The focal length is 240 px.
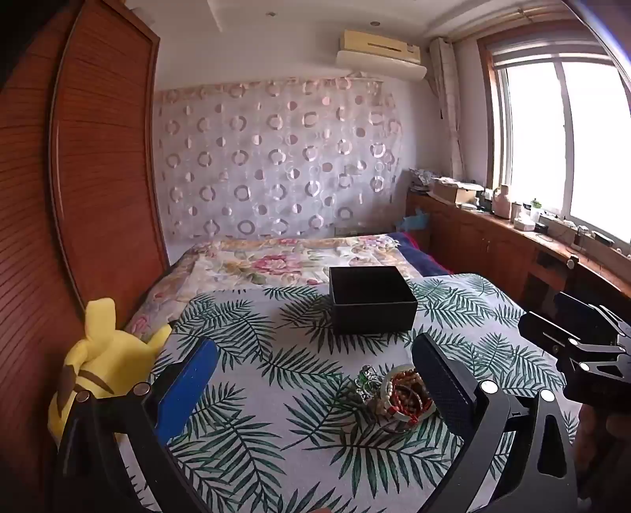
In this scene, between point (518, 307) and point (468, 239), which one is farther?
point (468, 239)

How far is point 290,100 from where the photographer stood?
68.54 inches

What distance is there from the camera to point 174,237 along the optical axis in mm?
2051

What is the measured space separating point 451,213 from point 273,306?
1.734 m

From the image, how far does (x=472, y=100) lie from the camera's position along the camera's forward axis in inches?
56.91

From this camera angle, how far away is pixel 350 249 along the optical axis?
144.6cm

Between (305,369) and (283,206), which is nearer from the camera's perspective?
(305,369)

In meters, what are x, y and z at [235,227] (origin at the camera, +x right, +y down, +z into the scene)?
(-0.740, -0.379, 2.140)

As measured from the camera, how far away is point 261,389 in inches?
10.50

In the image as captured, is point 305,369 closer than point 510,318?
Yes

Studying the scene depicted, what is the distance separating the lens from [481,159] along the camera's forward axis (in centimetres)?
159.9

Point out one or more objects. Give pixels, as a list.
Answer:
- wooden wardrobe (102, 158)

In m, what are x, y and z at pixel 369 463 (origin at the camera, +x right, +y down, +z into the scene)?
(0.053, 0.189, 0.176)

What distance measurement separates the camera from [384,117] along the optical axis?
6.240ft

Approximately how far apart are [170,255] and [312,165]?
161.9 centimetres

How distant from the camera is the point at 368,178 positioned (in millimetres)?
2127

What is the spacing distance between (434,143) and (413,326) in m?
2.439

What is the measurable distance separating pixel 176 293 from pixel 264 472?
88.1 cm
